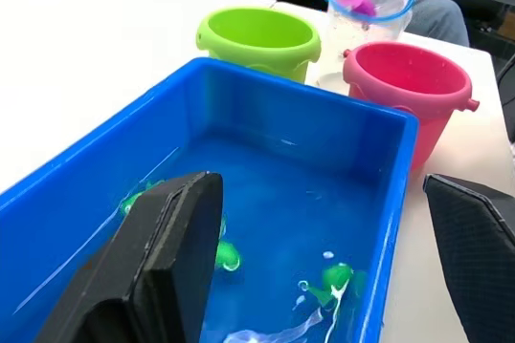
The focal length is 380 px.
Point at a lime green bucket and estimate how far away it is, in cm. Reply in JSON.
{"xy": [269, 40], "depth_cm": 36.7}
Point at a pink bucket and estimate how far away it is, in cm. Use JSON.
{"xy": [409, 78], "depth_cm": 35.5}
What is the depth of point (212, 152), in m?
0.31
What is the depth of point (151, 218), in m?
0.07
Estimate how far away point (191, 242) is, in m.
0.07
